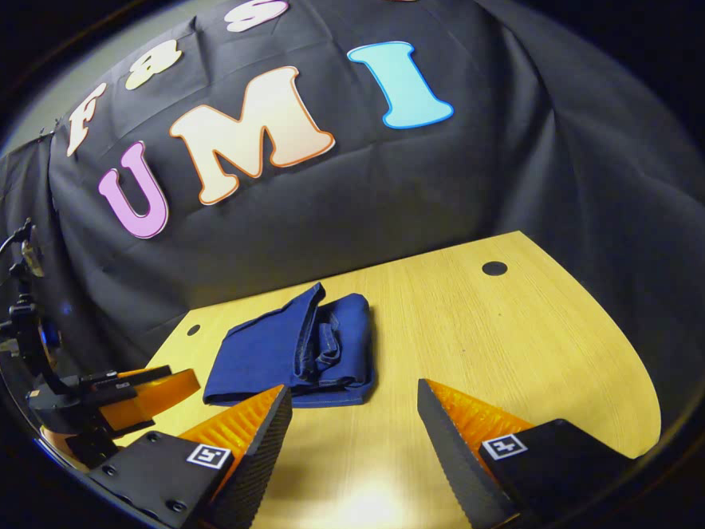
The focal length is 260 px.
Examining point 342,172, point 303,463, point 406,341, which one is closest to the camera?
point 303,463

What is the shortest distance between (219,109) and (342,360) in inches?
25.01

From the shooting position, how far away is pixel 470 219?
600mm

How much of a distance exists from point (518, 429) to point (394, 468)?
0.23 m

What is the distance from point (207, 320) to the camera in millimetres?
679

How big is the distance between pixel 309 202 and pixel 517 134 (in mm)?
564

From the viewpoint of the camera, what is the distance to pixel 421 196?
0.57 m

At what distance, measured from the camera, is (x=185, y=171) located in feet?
1.65

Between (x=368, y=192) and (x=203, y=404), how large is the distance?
0.63 metres

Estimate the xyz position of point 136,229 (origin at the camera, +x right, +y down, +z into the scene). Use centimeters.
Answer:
(-65.5, -13.5, 57.0)

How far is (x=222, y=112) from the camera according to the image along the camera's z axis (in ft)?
1.42

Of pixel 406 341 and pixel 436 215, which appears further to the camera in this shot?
pixel 436 215

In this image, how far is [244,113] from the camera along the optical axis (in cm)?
44.1

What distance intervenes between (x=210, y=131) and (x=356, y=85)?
0.35m

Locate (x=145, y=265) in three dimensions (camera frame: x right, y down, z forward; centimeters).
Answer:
(-65.2, -1.0, 61.7)

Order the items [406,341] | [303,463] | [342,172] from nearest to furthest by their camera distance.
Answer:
[303,463] → [406,341] → [342,172]

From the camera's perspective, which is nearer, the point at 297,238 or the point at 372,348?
the point at 372,348

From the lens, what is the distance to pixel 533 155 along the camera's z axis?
1.596ft

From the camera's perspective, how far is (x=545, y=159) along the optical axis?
477 millimetres

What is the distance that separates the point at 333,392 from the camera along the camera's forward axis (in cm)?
32.7

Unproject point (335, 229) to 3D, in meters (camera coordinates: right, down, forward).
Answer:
(-0.041, -0.096, 0.609)

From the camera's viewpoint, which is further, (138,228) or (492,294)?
(138,228)

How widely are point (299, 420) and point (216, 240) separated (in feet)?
1.76
